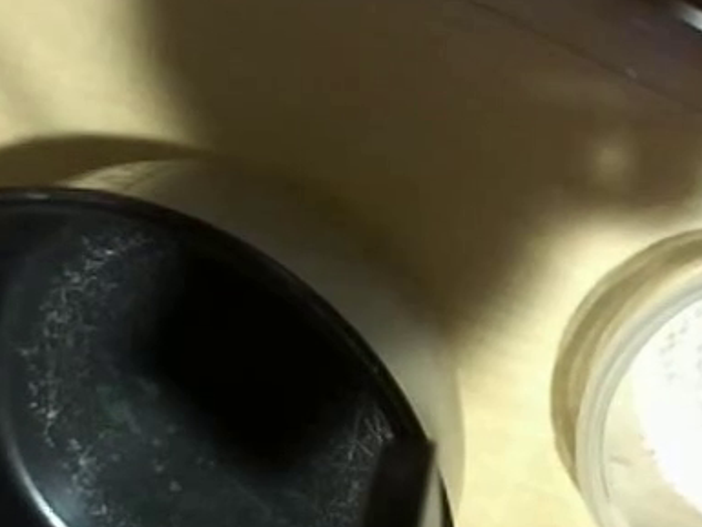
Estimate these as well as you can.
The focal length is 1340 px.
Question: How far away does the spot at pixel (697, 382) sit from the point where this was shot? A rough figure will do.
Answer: 50 cm

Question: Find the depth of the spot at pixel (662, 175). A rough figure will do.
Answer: 51 cm

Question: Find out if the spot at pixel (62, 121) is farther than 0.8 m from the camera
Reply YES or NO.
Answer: NO

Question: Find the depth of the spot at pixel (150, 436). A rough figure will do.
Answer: 58 cm

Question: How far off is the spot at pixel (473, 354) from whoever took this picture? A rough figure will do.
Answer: 54 cm

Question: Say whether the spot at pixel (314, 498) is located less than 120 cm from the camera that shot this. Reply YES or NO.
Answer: YES

